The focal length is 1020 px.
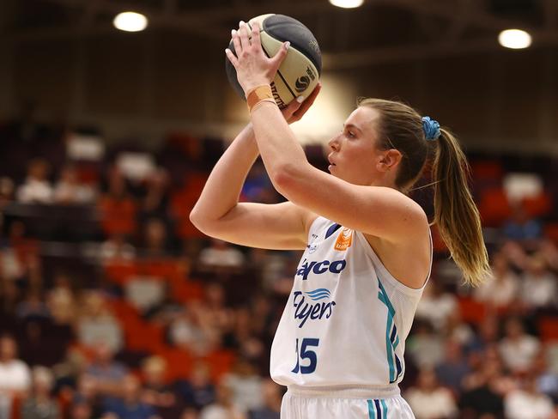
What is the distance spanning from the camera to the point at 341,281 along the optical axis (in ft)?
10.2

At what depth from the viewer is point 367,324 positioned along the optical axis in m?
3.07

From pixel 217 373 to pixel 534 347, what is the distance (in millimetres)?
4397

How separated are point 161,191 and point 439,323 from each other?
4.22 meters

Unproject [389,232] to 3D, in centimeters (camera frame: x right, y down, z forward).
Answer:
(33, 7, 301)

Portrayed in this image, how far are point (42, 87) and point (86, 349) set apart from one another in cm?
772

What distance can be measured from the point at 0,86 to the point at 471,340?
28.5 feet

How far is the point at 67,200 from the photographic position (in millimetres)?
12617

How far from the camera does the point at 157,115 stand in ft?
59.0

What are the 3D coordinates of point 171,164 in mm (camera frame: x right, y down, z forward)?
(-1686, -705, 15898)

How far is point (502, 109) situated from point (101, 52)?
815 centimetres

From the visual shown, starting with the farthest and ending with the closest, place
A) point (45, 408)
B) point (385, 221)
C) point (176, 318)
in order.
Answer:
point (176, 318), point (45, 408), point (385, 221)

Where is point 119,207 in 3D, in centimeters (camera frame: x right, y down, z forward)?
(-206, -3, 1317)

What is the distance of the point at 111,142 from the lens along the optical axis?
56.3ft

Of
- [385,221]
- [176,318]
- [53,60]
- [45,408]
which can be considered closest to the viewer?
[385,221]

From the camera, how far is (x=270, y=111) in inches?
116

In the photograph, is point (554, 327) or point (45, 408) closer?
point (45, 408)

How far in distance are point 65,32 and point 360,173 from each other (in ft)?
47.3

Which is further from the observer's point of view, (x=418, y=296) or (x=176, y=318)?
(x=176, y=318)

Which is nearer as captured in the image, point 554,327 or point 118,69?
point 554,327

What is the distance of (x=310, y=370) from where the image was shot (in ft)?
10.0

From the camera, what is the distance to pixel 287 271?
13.4 meters

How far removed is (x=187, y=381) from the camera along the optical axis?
1052 centimetres
